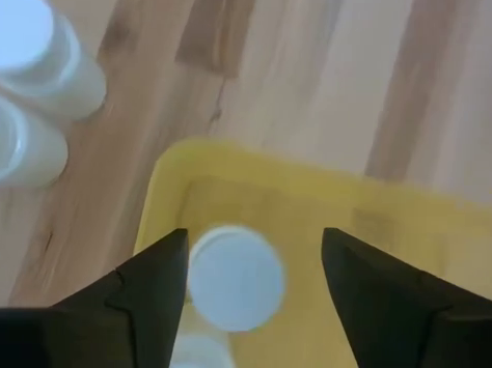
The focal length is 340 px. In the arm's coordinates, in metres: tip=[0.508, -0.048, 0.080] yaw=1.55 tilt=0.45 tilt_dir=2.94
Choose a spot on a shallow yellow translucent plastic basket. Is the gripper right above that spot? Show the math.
Shallow yellow translucent plastic basket: pixel (219, 185)
Where the gripper would land: (248, 236)
Offset right in the picture ≈ -0.007 m
Offset up in the picture ≈ 0.026 m
Picture right, in the arm's axes = (cos(yaw), sin(yaw)) = (cos(1.55), sin(1.55)) = (0.021, 1.000)
Picture up, in the arm's axes = (-sin(yaw), cos(yaw)) = (-1.000, 0.021)
Move = offset right × picture right + offset up × picture up = -0.007 × (0.021, 1.000) + 0.026 × (-1.000, 0.021) = (-0.026, -0.006) m
Goal = tip + move = (0.508, -0.048) + (-0.026, -0.006) = (0.482, -0.054) m
Length of the move = √((-0.026)² + (-0.006)²) = 0.027 m
Lined up (within 0.02 m)? 0.027 ≥ 0.02, so no
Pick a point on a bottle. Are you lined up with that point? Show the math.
Bottle: pixel (17, 36)
Where the gripper would land: (248, 236)
Offset right in the picture ≈ -0.088 m
Offset up in the picture ≈ 0.075 m
Picture right, in the arm's axes = (cos(yaw), sin(yaw)) = (cos(1.55), sin(1.55)) = (0.021, 1.000)
Picture up, in the arm's axes = (-sin(yaw), cos(yaw)) = (-1.000, 0.021)
Move = offset right × picture right + offset up × picture up = -0.088 × (0.021, 1.000) + 0.075 × (-1.000, 0.021) = (-0.077, -0.086) m
Goal = tip + move = (0.508, -0.048) + (-0.077, -0.086) = (0.431, -0.134) m
Length of the move = √((-0.077)² + (-0.086)²) = 0.115 m
Lined up (within 0.02 m)? 0.115 ≥ 0.02, so no
